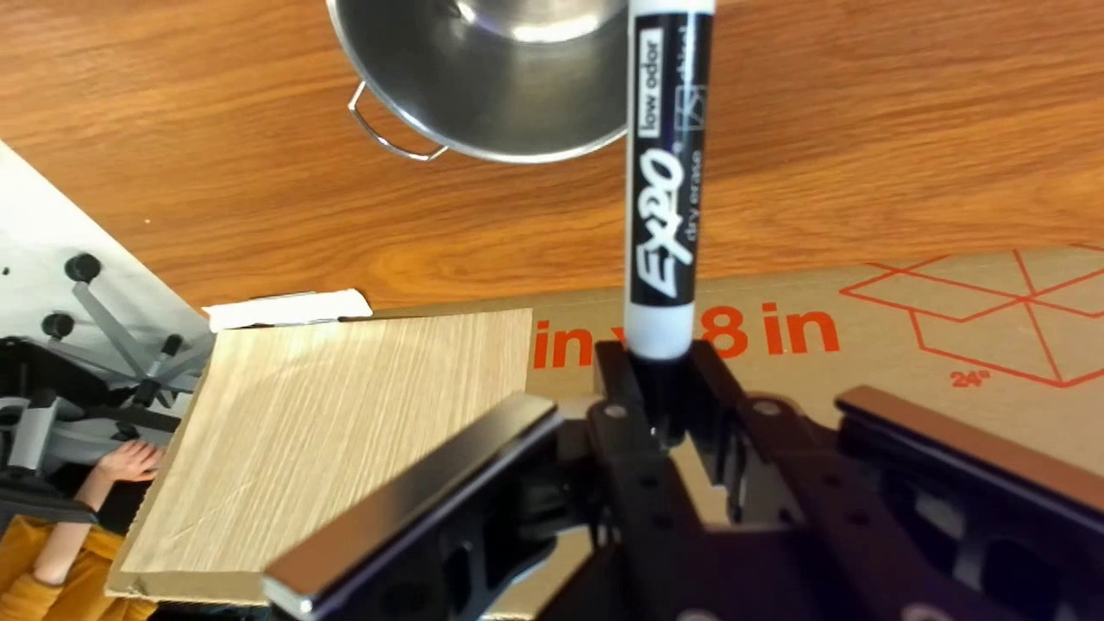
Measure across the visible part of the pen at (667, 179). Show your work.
Actual size ≈ 1.6 cm
Edges: (626, 179), (701, 180)
Size in pixels = sqrt((701 - 626)^2 + (180 - 179)^2) = 75 px
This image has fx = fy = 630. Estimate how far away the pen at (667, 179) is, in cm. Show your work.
Depth = focal length * actual size / size in pixels = 630 * 1.6 / 75 = 13.4 cm
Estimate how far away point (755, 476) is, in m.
0.11
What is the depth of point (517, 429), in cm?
11.6
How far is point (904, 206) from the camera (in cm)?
29.5
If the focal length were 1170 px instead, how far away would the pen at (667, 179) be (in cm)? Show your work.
Depth = focal length * actual size / size in pixels = 1170 * 1.6 / 75 = 25.0 cm
